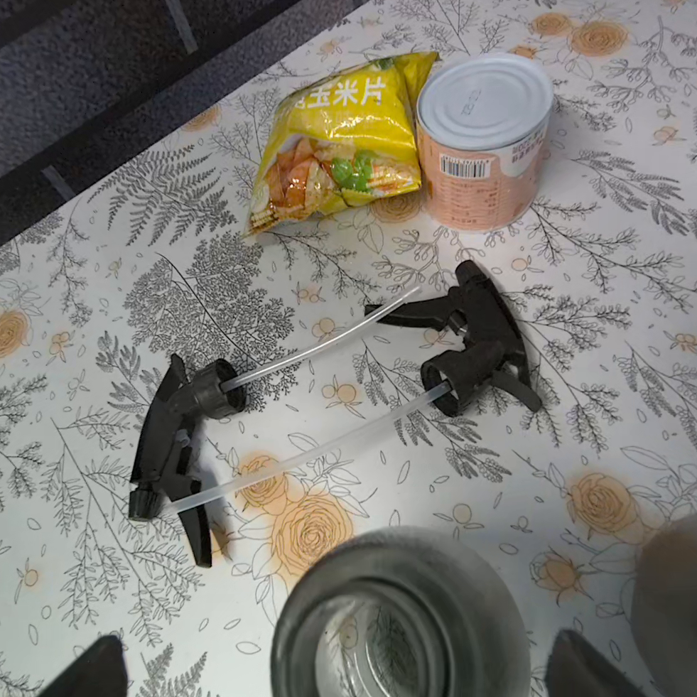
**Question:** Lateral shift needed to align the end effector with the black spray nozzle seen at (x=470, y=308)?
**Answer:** Right: 0.075 metres

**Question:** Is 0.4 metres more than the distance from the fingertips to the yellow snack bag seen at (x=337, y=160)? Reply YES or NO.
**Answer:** YES

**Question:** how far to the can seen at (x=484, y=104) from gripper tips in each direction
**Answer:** Right: 0.083 metres; up: 0.101 metres; forward: 0.246 metres

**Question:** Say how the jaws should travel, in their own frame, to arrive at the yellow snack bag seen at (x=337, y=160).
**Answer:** Right: 0.001 metres; up: 0.073 metres; forward: 0.262 metres

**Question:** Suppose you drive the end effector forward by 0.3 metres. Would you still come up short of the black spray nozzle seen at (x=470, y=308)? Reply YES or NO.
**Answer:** NO

